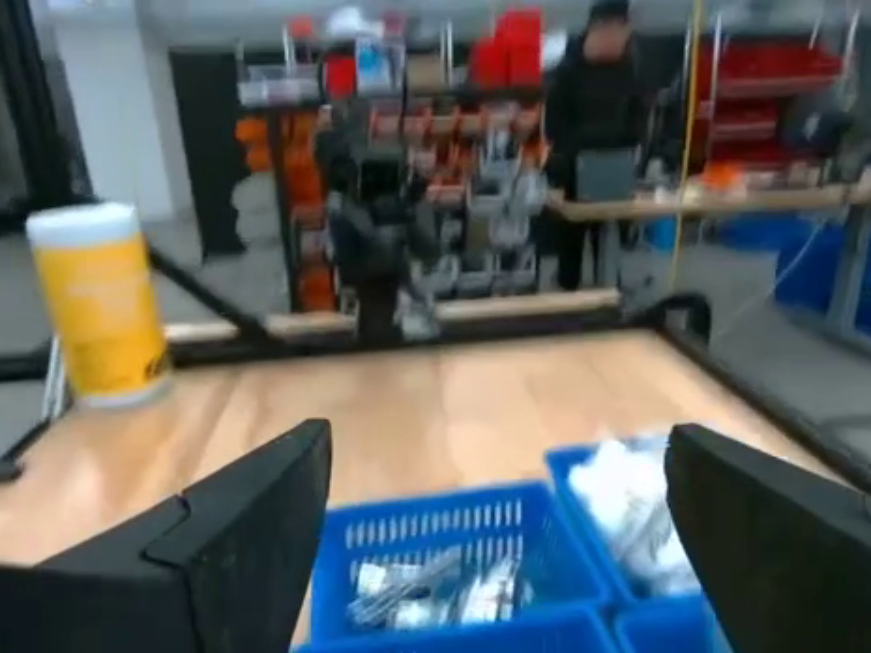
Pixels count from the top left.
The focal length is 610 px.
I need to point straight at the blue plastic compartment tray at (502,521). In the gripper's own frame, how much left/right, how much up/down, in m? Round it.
0.03m to the right; 0.20m down
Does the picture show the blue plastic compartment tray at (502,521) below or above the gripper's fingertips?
below
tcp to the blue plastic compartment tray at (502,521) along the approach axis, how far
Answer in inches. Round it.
9in
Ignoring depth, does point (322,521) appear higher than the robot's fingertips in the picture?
no
